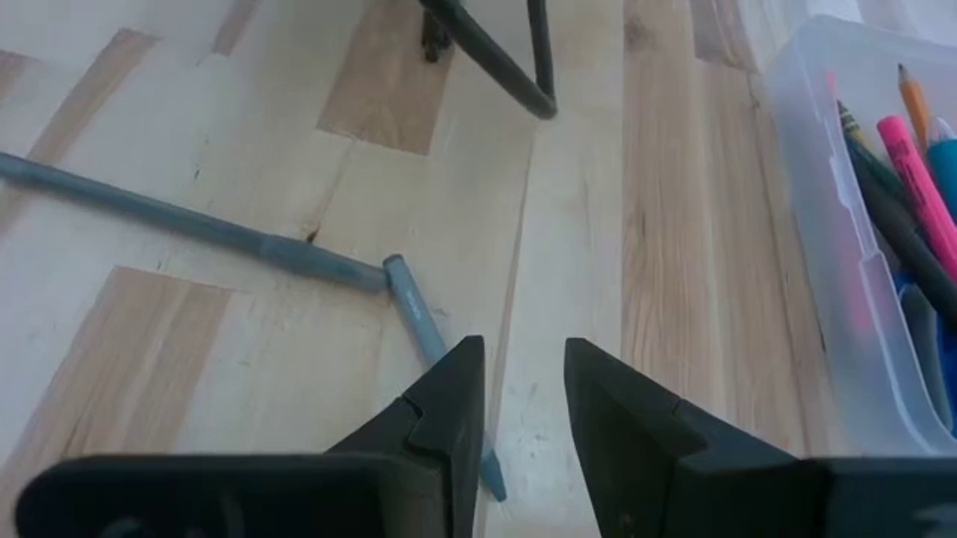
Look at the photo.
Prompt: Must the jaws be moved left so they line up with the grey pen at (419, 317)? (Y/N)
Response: Y

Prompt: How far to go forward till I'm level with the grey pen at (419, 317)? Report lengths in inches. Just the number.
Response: 2.2

